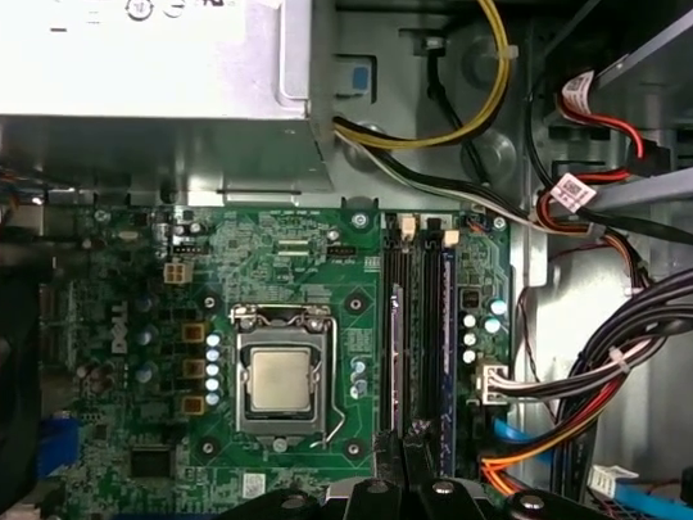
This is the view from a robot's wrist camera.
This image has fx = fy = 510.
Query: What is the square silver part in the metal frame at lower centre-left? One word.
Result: Processor
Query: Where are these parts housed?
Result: Inside an open computer case
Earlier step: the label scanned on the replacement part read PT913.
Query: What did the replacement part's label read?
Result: PT913
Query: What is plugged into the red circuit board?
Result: The circuit board is green, not red, and it has memory sticks and cables plugged into it.
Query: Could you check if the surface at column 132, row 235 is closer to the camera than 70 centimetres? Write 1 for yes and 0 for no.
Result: 1
